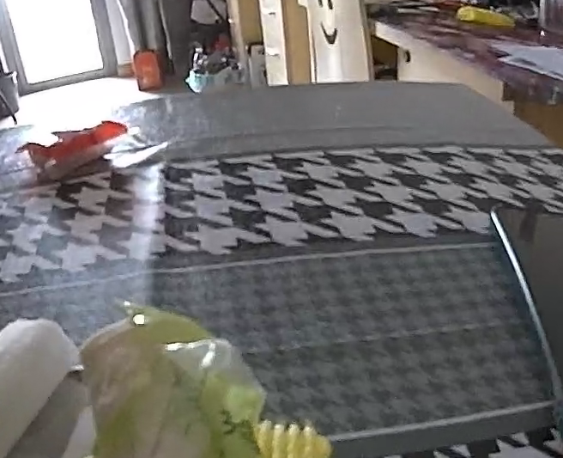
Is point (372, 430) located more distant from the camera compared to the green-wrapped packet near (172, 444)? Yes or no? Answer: yes
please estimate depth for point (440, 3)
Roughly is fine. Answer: 113 cm
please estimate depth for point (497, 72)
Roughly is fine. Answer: 59 cm
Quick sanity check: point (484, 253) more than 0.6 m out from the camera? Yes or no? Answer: no
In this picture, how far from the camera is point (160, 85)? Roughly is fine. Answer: 318 cm
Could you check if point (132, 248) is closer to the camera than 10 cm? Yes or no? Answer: no
